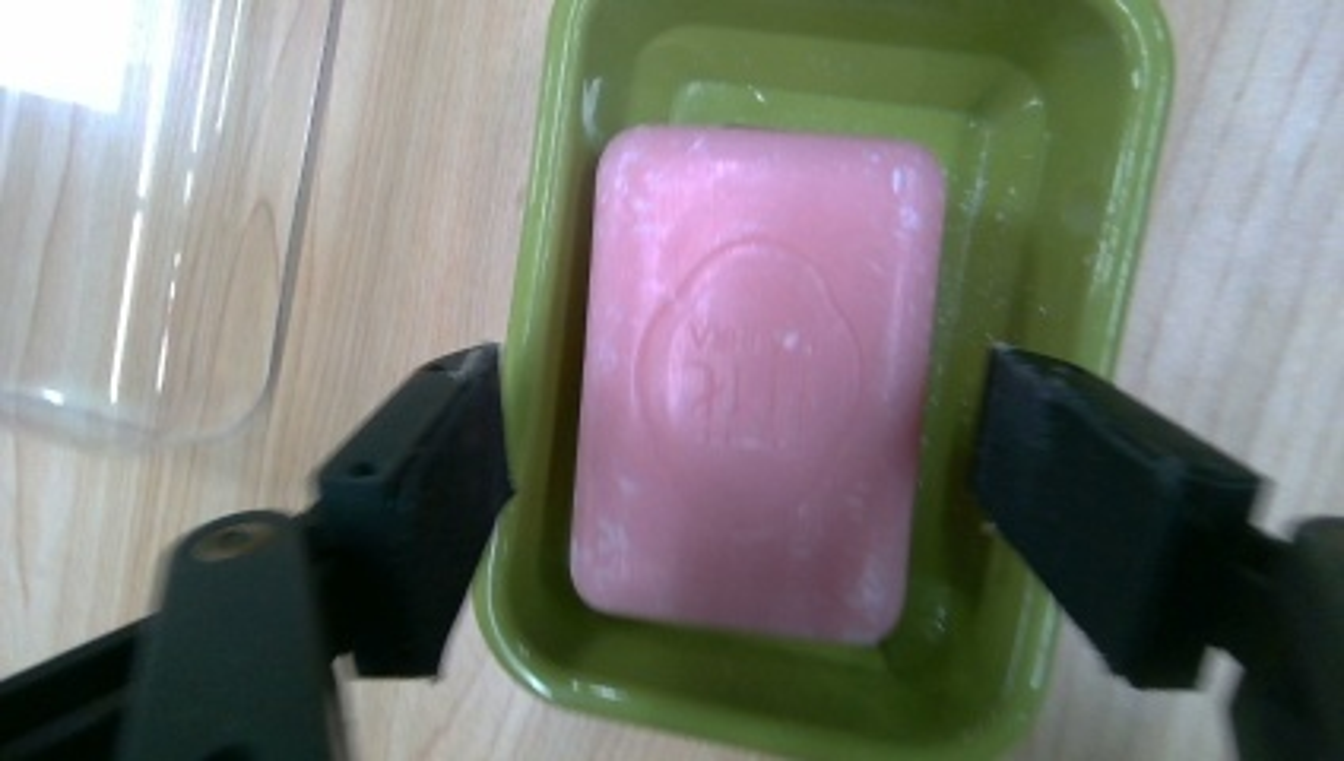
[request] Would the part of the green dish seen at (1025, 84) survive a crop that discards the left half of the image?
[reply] yes
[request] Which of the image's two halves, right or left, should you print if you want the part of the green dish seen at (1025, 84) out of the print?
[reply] left
